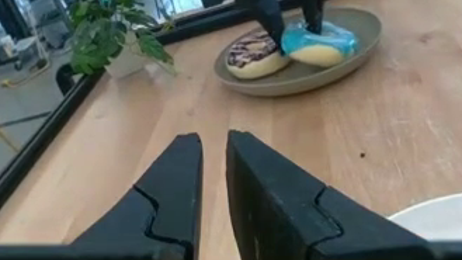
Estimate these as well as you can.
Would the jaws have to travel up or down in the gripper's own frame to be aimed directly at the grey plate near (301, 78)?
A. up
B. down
B
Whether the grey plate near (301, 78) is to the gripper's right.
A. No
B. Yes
B
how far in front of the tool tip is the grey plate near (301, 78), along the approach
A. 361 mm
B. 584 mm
A
